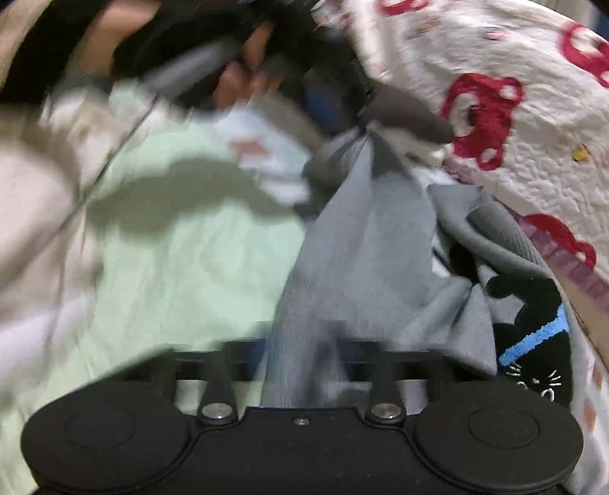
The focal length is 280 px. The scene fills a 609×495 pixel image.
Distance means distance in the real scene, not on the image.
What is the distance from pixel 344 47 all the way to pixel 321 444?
0.239 meters

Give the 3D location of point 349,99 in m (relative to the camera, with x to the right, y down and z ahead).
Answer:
(0.043, -0.142, 0.246)

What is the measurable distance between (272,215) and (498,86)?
59.5 cm

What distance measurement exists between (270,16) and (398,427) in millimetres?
238

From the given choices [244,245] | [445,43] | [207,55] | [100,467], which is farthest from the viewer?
[445,43]

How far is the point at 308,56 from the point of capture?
0.657 feet

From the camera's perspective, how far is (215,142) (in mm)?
402

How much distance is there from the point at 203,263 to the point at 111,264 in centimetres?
9.1

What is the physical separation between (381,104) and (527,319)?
1.295ft

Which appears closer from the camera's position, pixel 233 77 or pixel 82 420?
pixel 82 420

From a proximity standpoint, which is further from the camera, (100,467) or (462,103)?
(462,103)

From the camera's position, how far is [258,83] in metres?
0.199

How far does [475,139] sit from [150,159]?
2.140ft

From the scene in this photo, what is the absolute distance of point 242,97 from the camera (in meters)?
0.198

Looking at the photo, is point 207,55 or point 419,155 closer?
point 207,55

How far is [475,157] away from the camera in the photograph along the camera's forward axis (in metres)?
0.558

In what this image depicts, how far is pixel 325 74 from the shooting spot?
0.721 ft

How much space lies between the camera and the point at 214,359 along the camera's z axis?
7.9cm

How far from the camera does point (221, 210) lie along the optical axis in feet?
0.961

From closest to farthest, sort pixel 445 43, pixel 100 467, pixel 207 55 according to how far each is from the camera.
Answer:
pixel 100 467
pixel 207 55
pixel 445 43

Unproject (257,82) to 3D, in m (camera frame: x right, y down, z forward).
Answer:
(-0.036, -0.130, 0.198)

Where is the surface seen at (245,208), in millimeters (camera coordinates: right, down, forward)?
(-64, -42, 304)

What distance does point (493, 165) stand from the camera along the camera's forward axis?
521 mm
